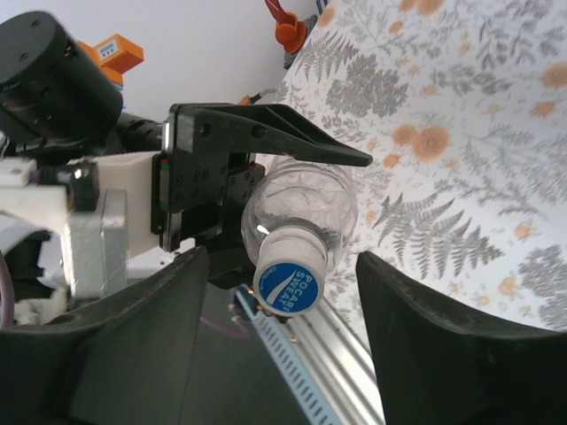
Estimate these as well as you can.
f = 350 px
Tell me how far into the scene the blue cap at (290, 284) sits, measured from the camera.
16.1 cm

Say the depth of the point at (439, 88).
45.5 cm

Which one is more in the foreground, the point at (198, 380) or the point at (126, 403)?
the point at (126, 403)

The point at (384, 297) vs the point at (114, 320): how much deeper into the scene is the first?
3.4 cm

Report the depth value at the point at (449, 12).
47.3 cm

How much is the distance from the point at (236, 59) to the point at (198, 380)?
63.5 cm

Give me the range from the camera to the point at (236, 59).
70.5 cm

